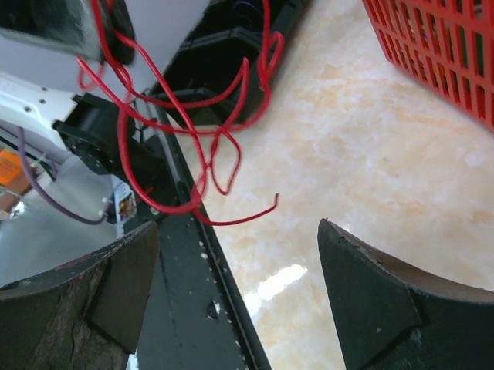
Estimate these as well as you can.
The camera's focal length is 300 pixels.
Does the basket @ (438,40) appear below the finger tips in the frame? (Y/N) N
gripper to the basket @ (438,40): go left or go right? right
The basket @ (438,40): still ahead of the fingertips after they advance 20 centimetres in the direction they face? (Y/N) N
